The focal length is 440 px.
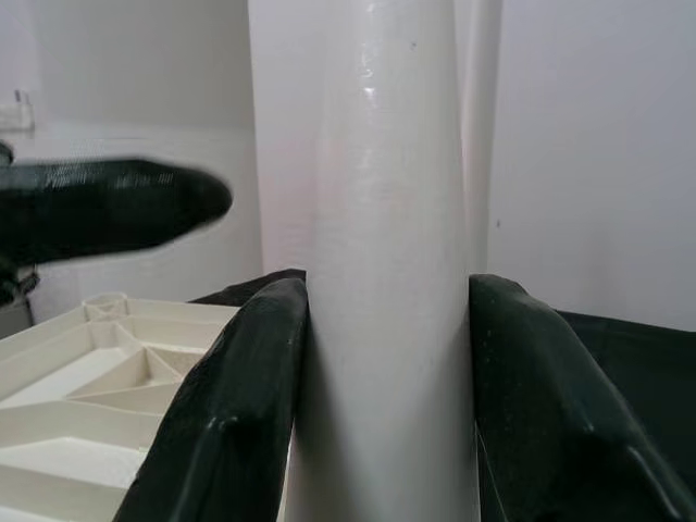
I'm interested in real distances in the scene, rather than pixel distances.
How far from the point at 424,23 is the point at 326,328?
0.06m

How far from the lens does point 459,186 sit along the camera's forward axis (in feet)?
0.29

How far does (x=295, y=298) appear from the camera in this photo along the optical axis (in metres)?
0.08

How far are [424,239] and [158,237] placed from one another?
0.308ft

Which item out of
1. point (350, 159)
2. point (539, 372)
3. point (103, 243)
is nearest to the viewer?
point (539, 372)

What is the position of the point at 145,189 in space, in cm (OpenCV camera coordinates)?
(-6.1, -2.0, 13.1)

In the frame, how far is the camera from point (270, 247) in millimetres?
846

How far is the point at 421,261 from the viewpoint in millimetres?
77

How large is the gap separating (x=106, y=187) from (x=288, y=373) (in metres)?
0.10

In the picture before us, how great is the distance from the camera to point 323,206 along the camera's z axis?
0.09 metres

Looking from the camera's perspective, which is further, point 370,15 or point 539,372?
point 370,15

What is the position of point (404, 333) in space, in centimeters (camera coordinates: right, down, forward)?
(1.0, 1.3, 7.5)

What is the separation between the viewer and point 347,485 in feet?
0.24

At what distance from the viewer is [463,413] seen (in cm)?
7.9

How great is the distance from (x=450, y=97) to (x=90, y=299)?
0.56m

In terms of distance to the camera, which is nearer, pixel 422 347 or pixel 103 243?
pixel 422 347

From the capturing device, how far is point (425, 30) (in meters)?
0.09

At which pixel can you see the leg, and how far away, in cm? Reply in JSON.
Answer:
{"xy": [385, 219], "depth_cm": 7.9}
